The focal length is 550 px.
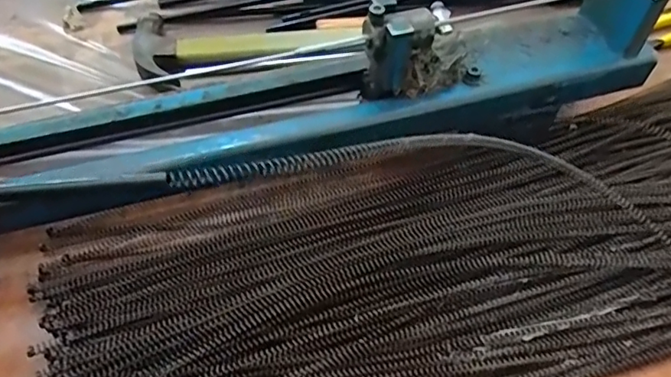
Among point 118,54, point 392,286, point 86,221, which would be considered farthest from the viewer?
point 118,54

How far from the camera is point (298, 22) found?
629 mm

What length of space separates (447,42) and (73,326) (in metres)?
0.370

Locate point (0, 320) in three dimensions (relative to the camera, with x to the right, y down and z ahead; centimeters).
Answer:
(-26.7, 10.5, 42.5)

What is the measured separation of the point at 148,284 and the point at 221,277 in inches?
2.34

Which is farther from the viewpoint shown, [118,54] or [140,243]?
[118,54]

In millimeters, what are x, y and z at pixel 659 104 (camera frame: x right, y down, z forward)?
(314, -82, 546)

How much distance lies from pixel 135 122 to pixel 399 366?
0.933 ft

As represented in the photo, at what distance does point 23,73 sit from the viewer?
60.6 centimetres

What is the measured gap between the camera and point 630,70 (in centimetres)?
49.4

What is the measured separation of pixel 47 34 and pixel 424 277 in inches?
20.95

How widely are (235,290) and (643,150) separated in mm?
389

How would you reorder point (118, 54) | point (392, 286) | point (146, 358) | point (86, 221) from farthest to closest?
1. point (118, 54)
2. point (86, 221)
3. point (392, 286)
4. point (146, 358)

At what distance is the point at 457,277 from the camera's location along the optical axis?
1.413 ft

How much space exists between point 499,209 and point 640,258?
0.111 m

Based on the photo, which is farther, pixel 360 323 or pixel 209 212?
pixel 209 212

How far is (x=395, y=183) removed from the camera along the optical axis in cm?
49.4

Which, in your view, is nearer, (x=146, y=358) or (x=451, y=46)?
(x=146, y=358)

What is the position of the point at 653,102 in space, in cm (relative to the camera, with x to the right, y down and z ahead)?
(30.9, -8.5, 54.9)

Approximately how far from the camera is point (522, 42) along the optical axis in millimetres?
498

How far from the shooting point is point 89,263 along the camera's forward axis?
45.3 cm

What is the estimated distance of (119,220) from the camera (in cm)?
47.1

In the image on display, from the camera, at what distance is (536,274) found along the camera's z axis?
0.438 m
